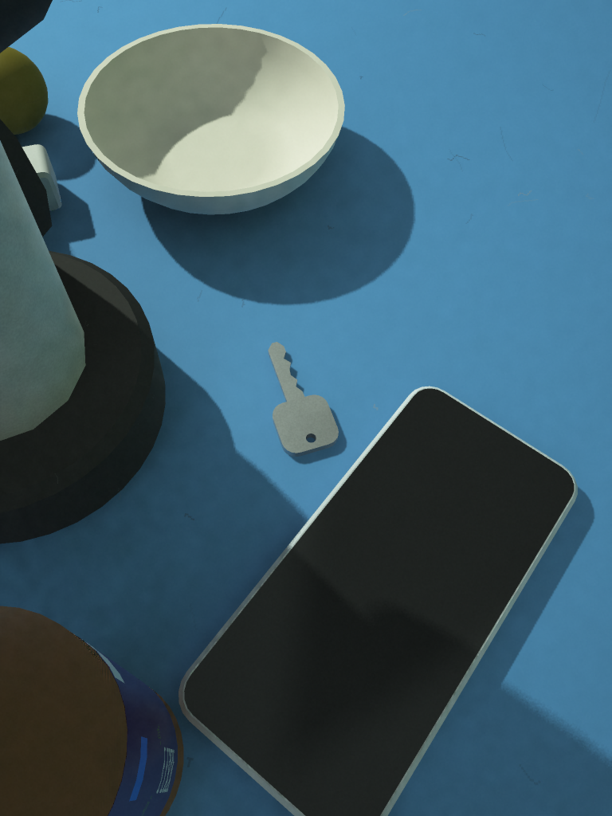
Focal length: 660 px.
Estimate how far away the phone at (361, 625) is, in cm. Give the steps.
Real size ≈ 15.0 cm
Edge pixels: (261, 785), (491, 420)
Size in pixels = √((491 − 261)² + (785 − 420)²) = 431 px
Depth = focal length × real size / size in pixels = 660 × 15.0 / 431 = 23.0 cm
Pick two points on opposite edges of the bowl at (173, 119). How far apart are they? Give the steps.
Real size ≈ 11.9 cm
Edge pixels: (78, 119), (343, 119)
Size in pixels = 343 − 78 = 265 px
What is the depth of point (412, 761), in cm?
20.0
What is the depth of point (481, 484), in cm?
24.5
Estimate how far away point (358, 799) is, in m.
0.194
